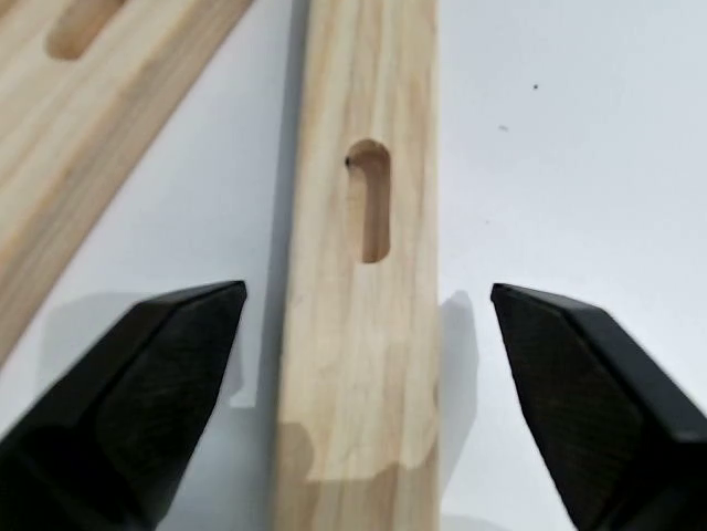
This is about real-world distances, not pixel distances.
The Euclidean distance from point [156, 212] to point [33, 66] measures 49 millimeters.
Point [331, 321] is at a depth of 86 millimeters.
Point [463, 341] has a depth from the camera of 103 millimeters.
